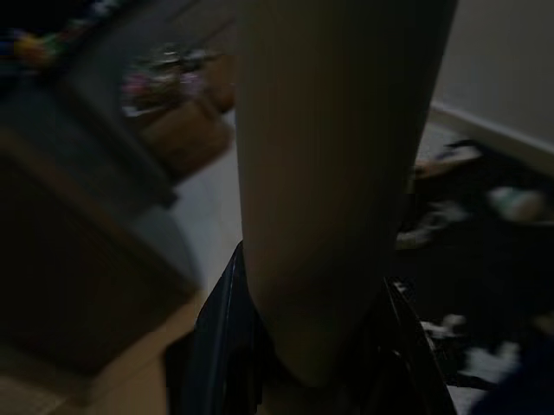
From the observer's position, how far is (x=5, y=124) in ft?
2.779

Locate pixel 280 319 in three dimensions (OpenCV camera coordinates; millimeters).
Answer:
(0, 21, 64)

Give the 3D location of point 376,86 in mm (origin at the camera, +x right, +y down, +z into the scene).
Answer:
(13, -16, 46)

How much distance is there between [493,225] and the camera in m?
0.850

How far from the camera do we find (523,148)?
0.874 m

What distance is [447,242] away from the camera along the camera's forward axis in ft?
2.872

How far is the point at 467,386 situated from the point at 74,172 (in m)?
1.047

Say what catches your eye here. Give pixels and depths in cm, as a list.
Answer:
- grey broom handle (333, 165): 5.2 cm

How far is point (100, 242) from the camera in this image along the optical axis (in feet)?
3.084

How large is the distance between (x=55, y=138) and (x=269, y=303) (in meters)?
1.117

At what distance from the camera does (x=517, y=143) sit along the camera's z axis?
88.1cm

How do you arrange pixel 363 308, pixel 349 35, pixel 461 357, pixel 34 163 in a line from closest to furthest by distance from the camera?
pixel 349 35 → pixel 363 308 → pixel 461 357 → pixel 34 163

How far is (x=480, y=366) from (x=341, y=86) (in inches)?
30.94

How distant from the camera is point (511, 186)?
88.7 cm

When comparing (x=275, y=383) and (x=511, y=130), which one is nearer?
(x=275, y=383)

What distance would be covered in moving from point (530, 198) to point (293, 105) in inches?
37.65

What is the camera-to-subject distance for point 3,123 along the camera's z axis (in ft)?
2.777

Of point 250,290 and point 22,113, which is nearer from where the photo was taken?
point 250,290
